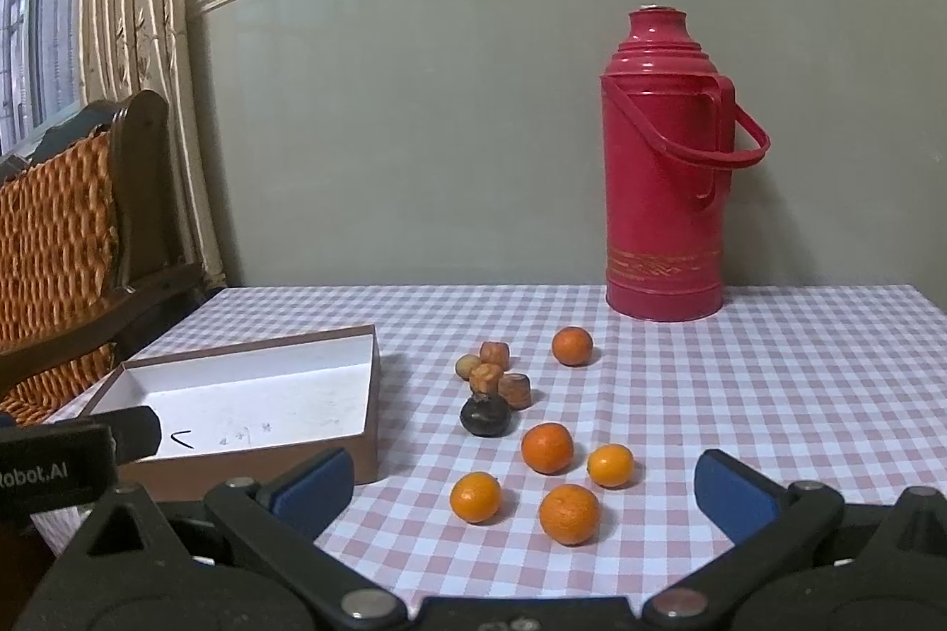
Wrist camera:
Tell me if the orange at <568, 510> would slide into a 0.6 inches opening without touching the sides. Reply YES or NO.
NO
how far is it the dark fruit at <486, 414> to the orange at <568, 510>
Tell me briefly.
Somewhere around 5.5 inches.
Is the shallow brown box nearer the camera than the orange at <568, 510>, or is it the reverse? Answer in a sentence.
The orange is nearer the lens.
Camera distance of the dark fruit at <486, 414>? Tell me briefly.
Looks like 16.8 inches.
